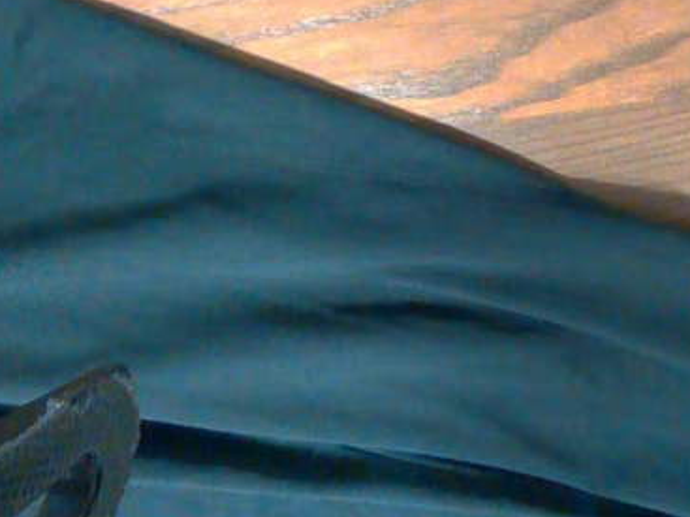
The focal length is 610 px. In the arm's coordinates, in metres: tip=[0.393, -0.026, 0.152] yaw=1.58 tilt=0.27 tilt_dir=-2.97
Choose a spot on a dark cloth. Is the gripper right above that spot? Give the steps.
Dark cloth: pixel (437, 352)
Where the gripper would land: (454, 214)
Error right in the image ~ -0.007 m
Error up in the image ~ -0.062 m
Image right, in the arm's axes = (cos(yaw), sin(yaw)) = (cos(1.58), sin(1.58)) = (-0.009, 1.000)
Image up, in the arm's axes = (-sin(yaw), cos(yaw)) = (-1.000, -0.009)
Move = error right * image right + error up * image up = -0.007 * (-0.009, 1.000) + (-0.062) * (-1.000, -0.009) = (0.062, -0.006) m
New position = tip + move = (0.393, -0.026) + (0.062, -0.006) = (0.455, -0.032) m
Length of the move = sqrt(0.062**2 + (-0.006)**2) = 0.062 m
Lined up (within 0.02 m)? 0.062 >= 0.02, so no
